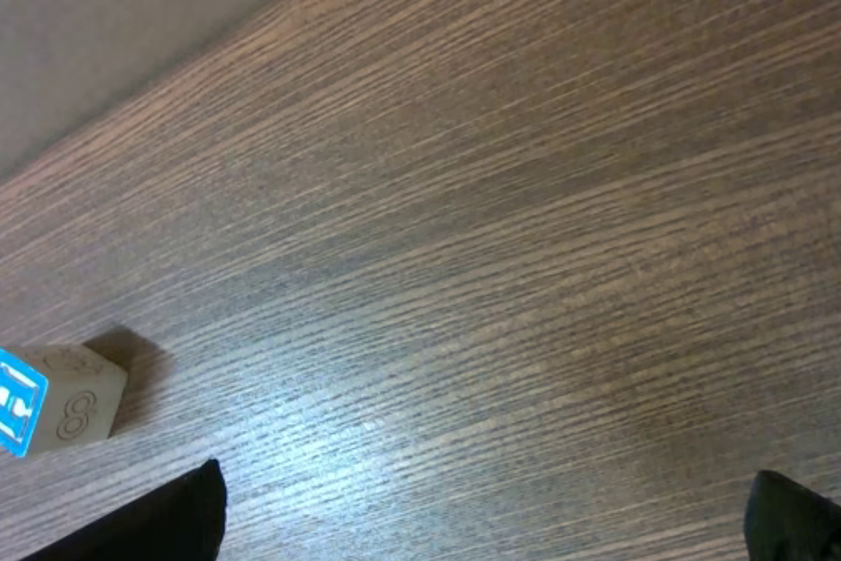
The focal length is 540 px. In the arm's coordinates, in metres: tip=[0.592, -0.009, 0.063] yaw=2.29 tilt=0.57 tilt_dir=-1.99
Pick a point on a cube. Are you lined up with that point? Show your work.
Cube: pixel (45, 408)
Where the gripper would land: (546, 433)
Error right in the picture ≈ -0.162 m
Error up in the picture ≈ 0.005 m
Picture right, in the arm's axes = (cos(yaw), sin(yaw)) = (cos(2.29), sin(2.29)) = (-0.659, 0.752)
Picture up, in the arm's axes = (-sin(yaw), cos(yaw)) = (-0.752, -0.659)
Move = error right * picture right + error up * picture up = -0.162 * (-0.659, 0.752) + 0.005 * (-0.752, -0.659) = (0.103, -0.125) m
Goal = tip + move = (0.592, -0.009) + (0.103, -0.125) = (0.695, -0.134) m
Length of the move = sqrt(0.103^2 + (-0.125)^2) = 0.162 m
Lined up (within 0.02 m)? 0.162 >= 0.02, so no
